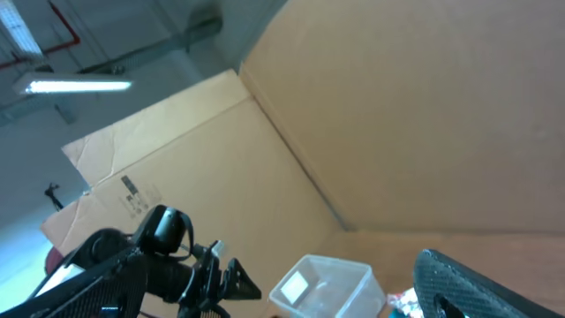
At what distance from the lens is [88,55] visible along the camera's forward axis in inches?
102.94

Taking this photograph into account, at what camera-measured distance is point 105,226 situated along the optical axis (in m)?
0.826

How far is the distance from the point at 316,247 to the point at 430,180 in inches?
22.50

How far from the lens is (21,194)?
8.460ft

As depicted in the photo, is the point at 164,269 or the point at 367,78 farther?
the point at 367,78

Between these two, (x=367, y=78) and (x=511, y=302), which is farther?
(x=367, y=78)

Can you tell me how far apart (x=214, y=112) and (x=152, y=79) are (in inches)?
100.52

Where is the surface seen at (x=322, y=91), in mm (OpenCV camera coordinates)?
(123, -191, 826)

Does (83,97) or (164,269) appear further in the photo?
(83,97)

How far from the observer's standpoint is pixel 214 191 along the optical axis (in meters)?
0.991

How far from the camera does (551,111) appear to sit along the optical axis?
0.480m

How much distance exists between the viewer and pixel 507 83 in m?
0.502

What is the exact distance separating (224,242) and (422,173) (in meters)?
0.656

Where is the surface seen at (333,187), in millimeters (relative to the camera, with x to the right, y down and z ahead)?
(194, 109, 1043)

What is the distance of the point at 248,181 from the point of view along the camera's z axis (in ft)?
3.457

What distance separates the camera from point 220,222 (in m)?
0.983

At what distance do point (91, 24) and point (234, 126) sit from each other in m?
2.528

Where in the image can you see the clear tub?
(322, 283)
